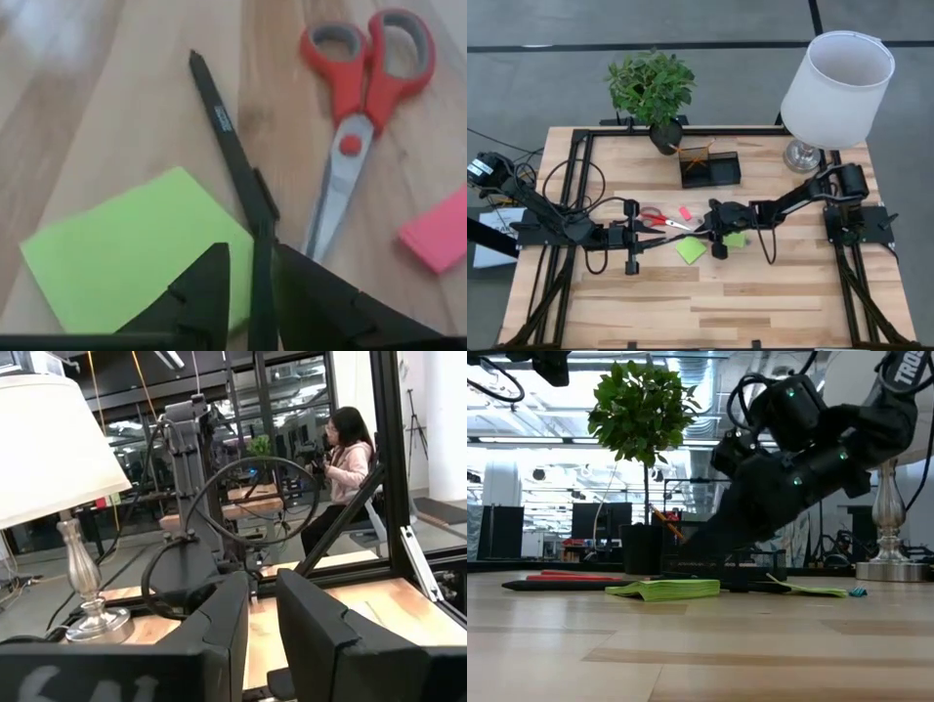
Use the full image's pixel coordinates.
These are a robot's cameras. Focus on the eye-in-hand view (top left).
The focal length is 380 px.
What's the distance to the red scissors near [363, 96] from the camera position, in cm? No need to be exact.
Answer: That's 20 centimetres.
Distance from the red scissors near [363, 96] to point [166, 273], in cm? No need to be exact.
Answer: I'd say 14 centimetres.
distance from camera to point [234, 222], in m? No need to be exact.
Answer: About 0.16 metres from the camera.
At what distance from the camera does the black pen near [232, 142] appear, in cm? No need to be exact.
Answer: 19 centimetres, roughly.
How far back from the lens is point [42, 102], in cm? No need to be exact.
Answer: About 22 centimetres from the camera.
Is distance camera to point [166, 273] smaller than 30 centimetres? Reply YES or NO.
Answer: YES
